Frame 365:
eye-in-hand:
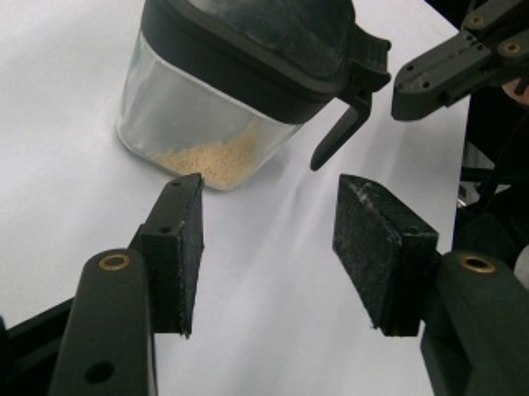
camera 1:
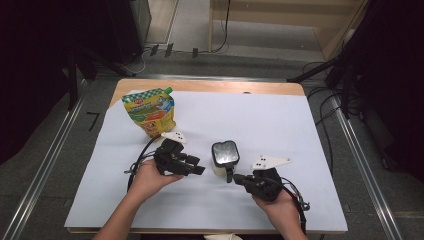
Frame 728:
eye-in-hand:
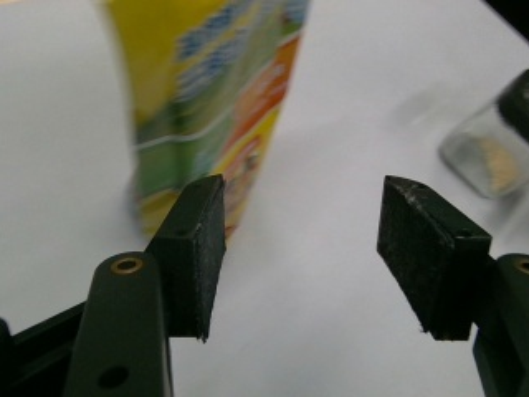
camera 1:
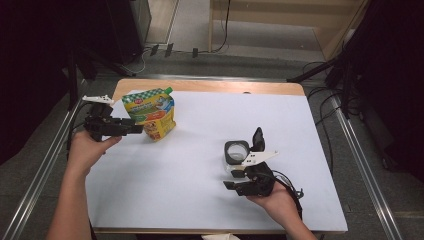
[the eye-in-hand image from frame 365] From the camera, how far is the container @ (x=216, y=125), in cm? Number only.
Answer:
14.3
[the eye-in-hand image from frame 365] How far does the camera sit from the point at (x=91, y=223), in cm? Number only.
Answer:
15.1
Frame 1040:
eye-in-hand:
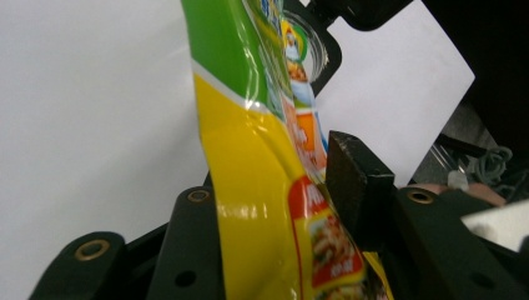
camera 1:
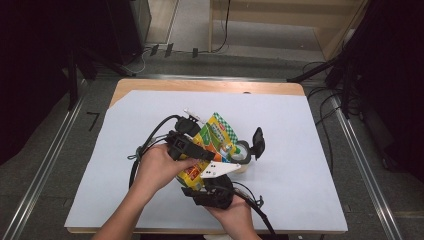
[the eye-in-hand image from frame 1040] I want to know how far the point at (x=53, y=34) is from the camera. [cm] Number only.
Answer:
20.4
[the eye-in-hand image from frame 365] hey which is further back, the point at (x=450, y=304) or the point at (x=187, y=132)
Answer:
point at (x=187, y=132)
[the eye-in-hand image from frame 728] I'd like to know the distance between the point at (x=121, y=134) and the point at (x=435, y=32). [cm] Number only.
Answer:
40.3
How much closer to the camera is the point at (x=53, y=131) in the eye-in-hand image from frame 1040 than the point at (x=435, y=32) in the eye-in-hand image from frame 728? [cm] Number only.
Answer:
24.8
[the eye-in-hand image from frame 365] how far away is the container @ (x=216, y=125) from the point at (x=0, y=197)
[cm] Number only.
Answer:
9.2
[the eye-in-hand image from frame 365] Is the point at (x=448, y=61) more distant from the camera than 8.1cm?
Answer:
Yes.
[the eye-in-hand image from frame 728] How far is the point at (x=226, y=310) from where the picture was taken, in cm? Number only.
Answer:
21.2
